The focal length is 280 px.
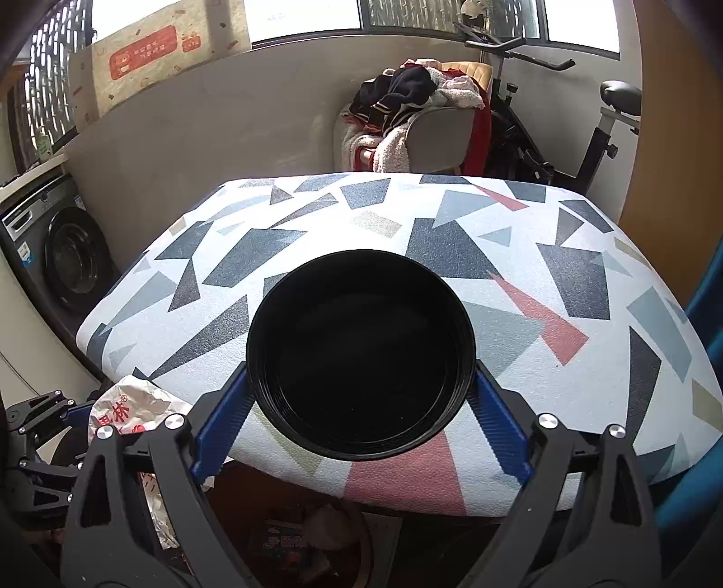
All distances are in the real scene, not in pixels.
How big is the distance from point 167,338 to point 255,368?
0.252 m

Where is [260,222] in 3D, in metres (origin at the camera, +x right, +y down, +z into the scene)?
(-0.179, -0.119, 0.462)

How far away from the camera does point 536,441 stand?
2.43 inches

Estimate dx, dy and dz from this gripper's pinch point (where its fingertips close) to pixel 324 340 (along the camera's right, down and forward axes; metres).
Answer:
(-0.019, -0.012, 0.003)

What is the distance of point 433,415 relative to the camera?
110mm

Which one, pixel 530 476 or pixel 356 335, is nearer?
pixel 530 476

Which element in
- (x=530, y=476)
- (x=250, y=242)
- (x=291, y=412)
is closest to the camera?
(x=530, y=476)

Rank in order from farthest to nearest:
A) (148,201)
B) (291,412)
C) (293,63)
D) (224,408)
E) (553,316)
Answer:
1. (148,201)
2. (293,63)
3. (553,316)
4. (291,412)
5. (224,408)

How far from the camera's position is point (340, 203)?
0.479 metres

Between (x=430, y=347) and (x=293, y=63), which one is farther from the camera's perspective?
(x=293, y=63)

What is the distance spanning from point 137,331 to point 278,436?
0.269 meters

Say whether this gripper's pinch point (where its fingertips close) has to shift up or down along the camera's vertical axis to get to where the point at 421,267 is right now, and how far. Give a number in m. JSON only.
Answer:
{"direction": "up", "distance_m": 0.047}

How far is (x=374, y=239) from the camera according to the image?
375mm

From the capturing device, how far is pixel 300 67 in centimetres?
93.1

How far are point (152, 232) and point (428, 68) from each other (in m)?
1.448

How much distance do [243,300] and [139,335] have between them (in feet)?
0.545

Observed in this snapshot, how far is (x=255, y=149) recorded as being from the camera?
1.107 metres

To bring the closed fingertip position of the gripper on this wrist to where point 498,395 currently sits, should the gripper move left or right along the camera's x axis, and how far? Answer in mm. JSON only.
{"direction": "right", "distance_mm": 47}

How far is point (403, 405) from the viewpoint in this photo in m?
0.118

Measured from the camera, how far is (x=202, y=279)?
0.352 metres

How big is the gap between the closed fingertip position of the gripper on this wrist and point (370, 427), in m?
0.029

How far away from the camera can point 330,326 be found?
0.443 ft

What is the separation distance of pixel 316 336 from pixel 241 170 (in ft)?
4.232

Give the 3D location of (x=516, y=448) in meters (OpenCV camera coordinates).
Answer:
(0.046, 0.048, 0.064)

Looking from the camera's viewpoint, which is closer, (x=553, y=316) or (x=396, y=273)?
(x=396, y=273)

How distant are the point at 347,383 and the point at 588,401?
0.671 ft

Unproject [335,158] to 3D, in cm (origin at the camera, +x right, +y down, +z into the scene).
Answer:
(-12.3, -62.1, 121.1)
